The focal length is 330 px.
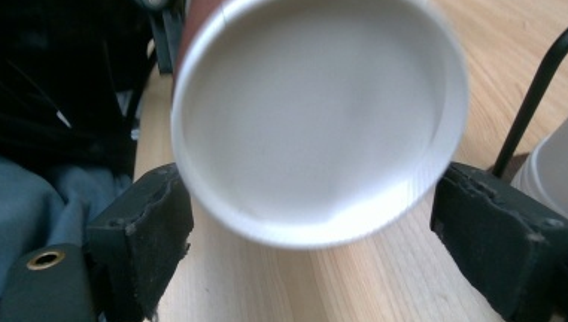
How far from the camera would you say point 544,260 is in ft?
0.20

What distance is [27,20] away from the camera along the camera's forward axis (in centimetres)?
26.3

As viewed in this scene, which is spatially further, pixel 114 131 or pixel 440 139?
pixel 114 131

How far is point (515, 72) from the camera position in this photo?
288 millimetres

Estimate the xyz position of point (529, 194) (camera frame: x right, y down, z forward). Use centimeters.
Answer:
(13.0, 1.8, 16.9)

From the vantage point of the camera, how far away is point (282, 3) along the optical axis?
2.23 inches

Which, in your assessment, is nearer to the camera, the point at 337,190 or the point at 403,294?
the point at 337,190

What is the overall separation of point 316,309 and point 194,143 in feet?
0.55

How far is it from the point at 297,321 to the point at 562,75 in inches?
11.78

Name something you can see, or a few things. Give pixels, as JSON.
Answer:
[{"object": "cup", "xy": [316, 111]}]

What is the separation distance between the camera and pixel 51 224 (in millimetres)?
246

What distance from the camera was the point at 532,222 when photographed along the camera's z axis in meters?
0.06

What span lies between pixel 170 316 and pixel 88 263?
17.4 centimetres

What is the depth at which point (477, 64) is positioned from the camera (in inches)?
11.91

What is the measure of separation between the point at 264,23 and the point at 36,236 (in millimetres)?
259

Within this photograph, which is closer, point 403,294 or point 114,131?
point 403,294

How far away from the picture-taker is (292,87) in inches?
2.51

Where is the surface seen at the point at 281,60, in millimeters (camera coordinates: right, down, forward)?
(-1, -19, 61)
